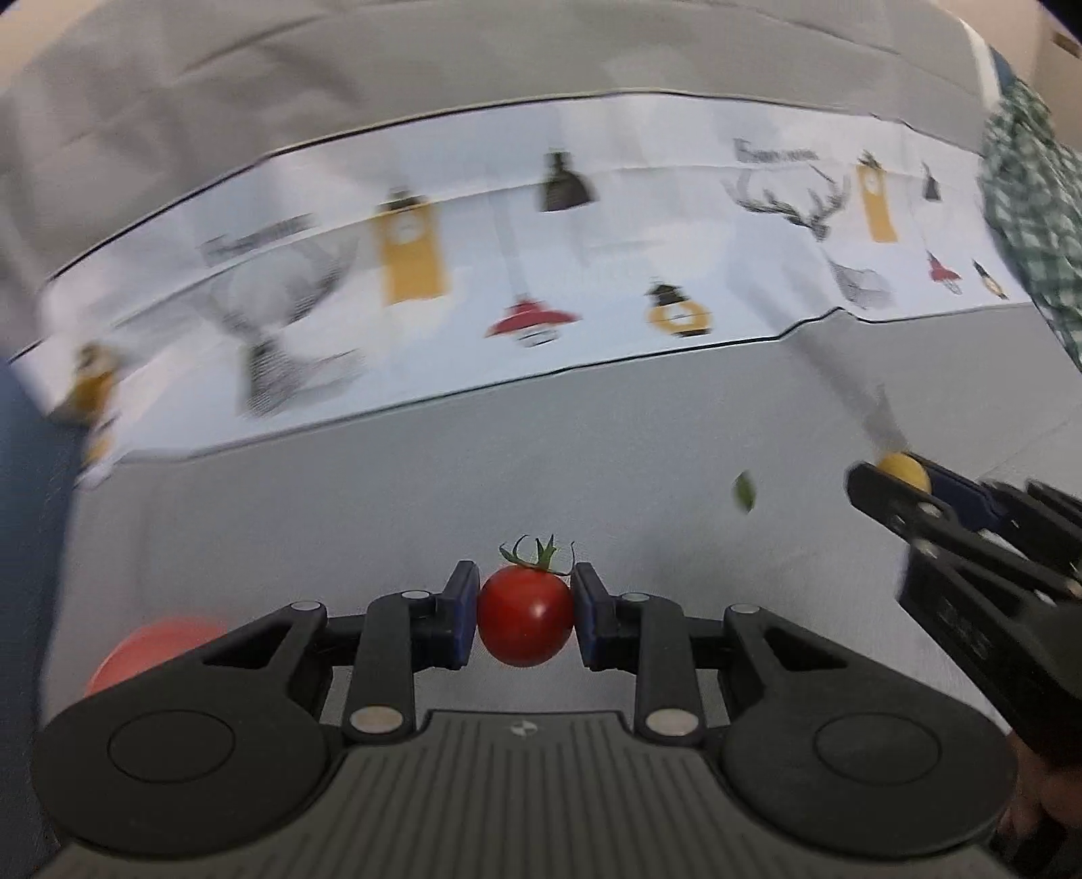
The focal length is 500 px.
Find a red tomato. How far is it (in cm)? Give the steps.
Position in the image: (524, 606)
Endpoints: (525, 567), (525, 667)
Size in the image = 667 − 567 = 100 px
True size ≈ 2.8 cm
Depth = focal length × true size / size in the image = 500 × 2.8 / 100 = 14.0 cm
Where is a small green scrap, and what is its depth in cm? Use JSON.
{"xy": [742, 489], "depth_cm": 33.7}
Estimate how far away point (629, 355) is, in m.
0.42
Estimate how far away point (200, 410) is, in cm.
40.2
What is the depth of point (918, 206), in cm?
51.0
